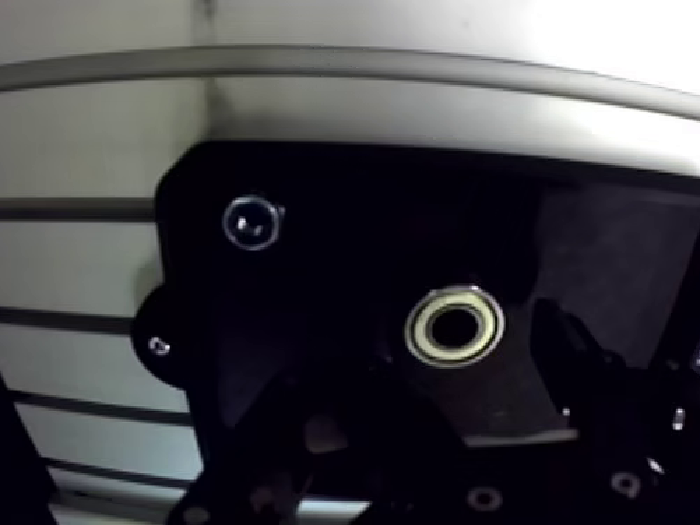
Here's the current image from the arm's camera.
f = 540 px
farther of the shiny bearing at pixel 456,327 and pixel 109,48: The shiny bearing at pixel 456,327.
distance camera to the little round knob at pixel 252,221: 160 millimeters.
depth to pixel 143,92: 154 millimeters.
